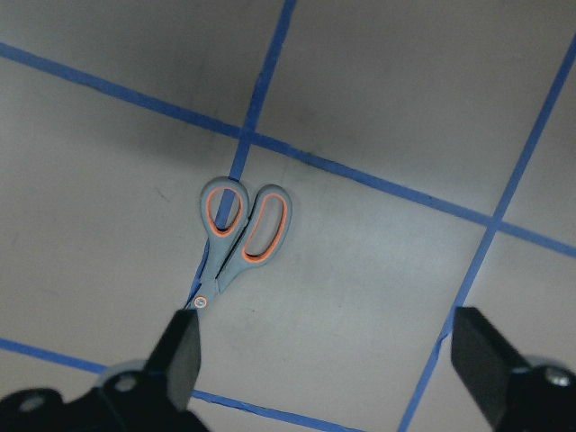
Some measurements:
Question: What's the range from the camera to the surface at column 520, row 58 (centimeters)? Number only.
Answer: 36

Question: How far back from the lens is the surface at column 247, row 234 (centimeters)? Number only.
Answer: 37

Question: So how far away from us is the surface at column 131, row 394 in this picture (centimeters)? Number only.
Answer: 9

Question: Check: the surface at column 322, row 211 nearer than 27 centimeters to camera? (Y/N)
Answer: N.

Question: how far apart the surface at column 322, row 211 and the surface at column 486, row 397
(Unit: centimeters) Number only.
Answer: 27

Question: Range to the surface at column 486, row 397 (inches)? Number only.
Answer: 4

